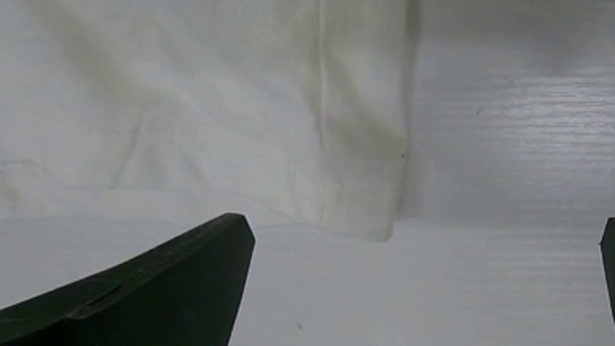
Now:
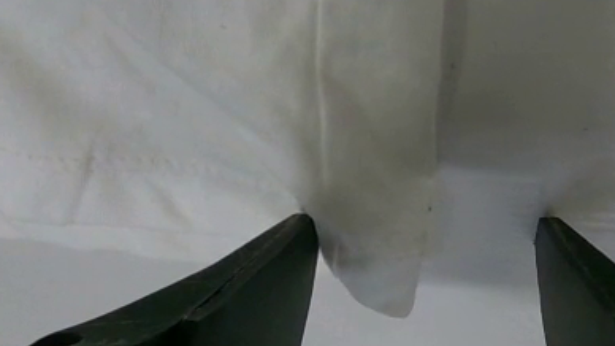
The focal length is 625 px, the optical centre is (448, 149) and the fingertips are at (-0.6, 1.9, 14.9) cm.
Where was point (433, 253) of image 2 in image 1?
[407, 192]
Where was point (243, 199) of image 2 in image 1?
[254, 160]
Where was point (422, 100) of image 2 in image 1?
[392, 70]
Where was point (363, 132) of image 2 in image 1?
[351, 95]
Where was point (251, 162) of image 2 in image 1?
[263, 126]
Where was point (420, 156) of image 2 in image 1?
[392, 115]
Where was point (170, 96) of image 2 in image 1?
[207, 74]
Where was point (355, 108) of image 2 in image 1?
[346, 75]
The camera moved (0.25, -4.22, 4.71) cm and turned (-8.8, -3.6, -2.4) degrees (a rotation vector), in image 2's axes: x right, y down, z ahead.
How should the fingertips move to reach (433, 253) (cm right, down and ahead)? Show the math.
Same point in image 1: (407, 192)
Lens distortion: small
With the camera's turn undone = (407, 192) rotated by (8.8, 3.6, 2.4) degrees = (447, 95)
Shift in y = 95 - 253 = -158 px
Pixels from centre = 95 - 149 = -54 px
Depth = (focal length * move down - pixels from centre * move ahead) / shift = (625 * (-4.22) - (-54) * 4.71) / (-158) = (-2637.5 - (-254.34)) / (-158) = -2383.16 / (-158) = 15.1 cm
Right of the camera = (x - centre x) * depth / focal length = (433 - 448) * 15.1 / 625 = -0.4 cm
Down from the camera = (y - centre y) * depth / focal length = (253 - 149) * 15.1 / 625 = 2.5 cm
From the fingertips = (right, down, depth) - fingertips = (-0.4, 2.5, 15.1) - (-0.6, 1.9, 14.9) = (0.2, 0.6, 0.2) cm
Between the fingers? yes
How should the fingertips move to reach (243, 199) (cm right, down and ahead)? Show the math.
Same point in image 1: (254, 160)
Lens distortion: small
With the camera's turn undone = (254, 160) rotated by (8.8, 3.6, 2.4) degrees = (296, 57)
Shift in y = 57 - 199 = -142 px
Pixels from centre = 57 - 149 = -92 px
Depth = (focal length * move down - pixels from centre * move ahead) / shift = (625 * (-4.22) - (-92) * 4.71) / (-142) = (-2637.5 - (-433.32)) / (-142) = -2204.18 / (-142) = 15.5 cm
Right of the camera = (x - centre x) * depth / focal length = (243 - 448) * 15.5 / 625 = -5.1 cm
Down from the camera = (y - centre y) * depth / focal length = (199 - 149) * 15.5 / 625 = 1.2 cm
From the fingertips = (right, down, depth) - fingertips = (-5.1, 1.2, 15.5) - (-0.6, 1.9, 14.9) = (-4.5, -0.7, 0.6) cm
Between the fingers? maybe
